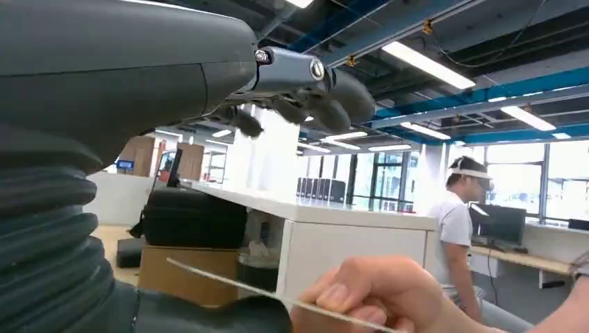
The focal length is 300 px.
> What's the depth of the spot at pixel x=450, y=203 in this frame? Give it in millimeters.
Approximately 1331 mm.
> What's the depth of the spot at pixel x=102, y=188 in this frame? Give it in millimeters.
Approximately 1430 mm.
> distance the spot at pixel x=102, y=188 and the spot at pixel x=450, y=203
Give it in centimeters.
Somewhere around 163.7 cm.
